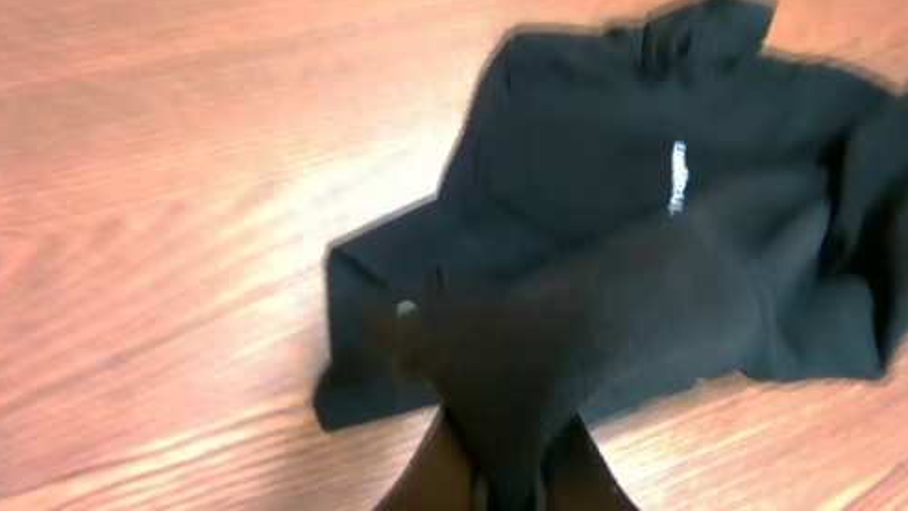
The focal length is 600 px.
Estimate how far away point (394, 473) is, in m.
0.32
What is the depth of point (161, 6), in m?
0.37
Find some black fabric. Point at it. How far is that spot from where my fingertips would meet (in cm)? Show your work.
Where the fingertips would meet: pixel (507, 392), depth ≈ 9.5 cm
Black fabric: pixel (886, 206), depth ≈ 40.7 cm
Ahead = object depth − fingertip depth = 40.7 − 9.5 = 31.2 cm
Right of the fingertips ≈ 25.6 cm
Down from the fingertips ≈ -1.6 cm
Distance = √(ahead² + right² + down²) = √(31.2² + 25.6² + (-1.6)²) = 40.4 cm
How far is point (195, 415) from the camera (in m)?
0.31
